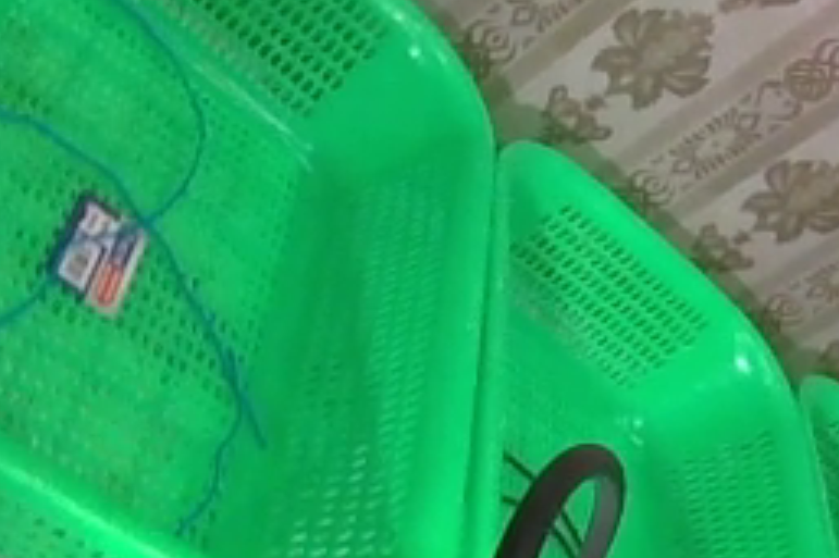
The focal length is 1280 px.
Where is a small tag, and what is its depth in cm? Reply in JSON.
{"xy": [99, 256], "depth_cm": 53.5}
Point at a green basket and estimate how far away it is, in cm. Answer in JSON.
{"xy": [128, 21], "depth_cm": 63.1}
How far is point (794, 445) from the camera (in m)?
0.741
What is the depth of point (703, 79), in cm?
72.4
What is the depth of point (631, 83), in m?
0.728
